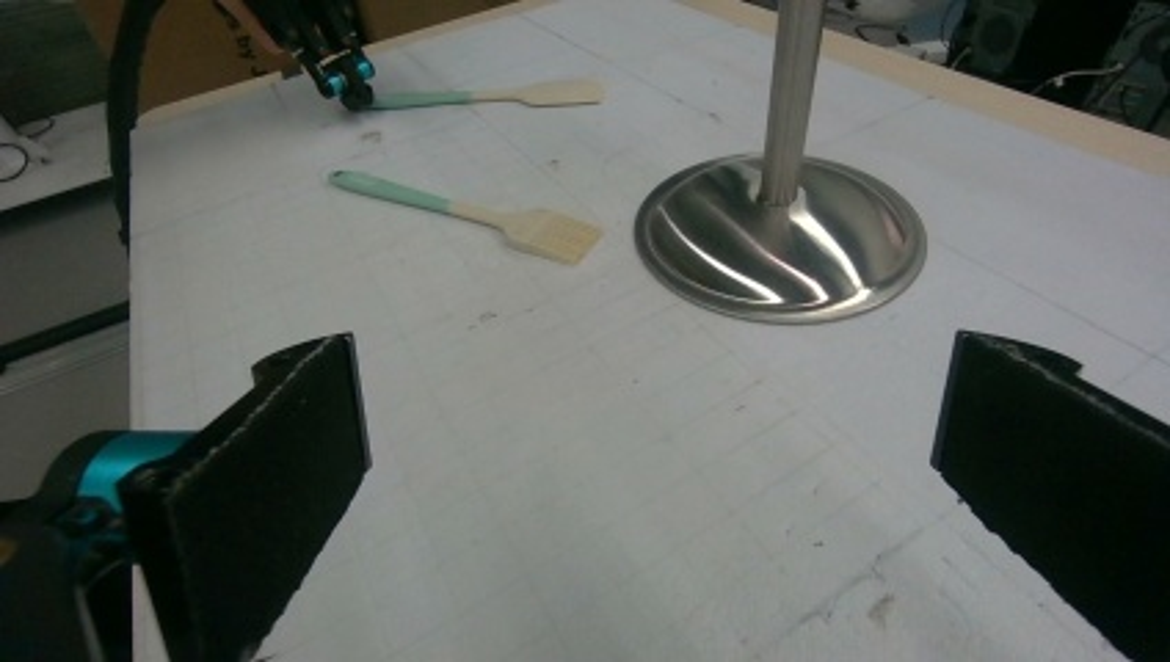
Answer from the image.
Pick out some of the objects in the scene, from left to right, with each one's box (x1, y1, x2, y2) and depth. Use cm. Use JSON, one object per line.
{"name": "wooden spatula", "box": [328, 171, 602, 265], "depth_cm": 32.9}
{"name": "wooden spatula", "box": [370, 80, 604, 110], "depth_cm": 47.1}
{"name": "metal stand", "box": [635, 0, 927, 323], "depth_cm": 30.1}

